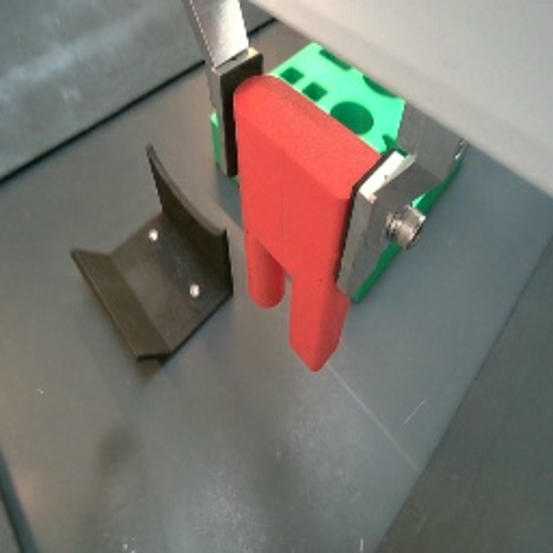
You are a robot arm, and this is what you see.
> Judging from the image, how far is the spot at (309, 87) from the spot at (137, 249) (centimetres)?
26.2
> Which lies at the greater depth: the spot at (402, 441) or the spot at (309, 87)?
spot at (309, 87)
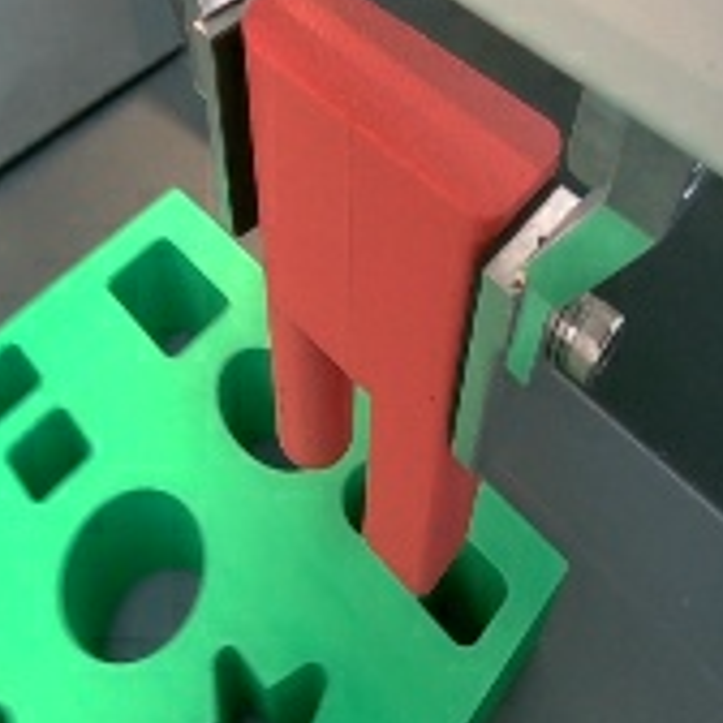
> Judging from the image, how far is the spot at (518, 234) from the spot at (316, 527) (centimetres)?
15.6
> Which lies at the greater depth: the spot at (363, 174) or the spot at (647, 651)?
spot at (647, 651)
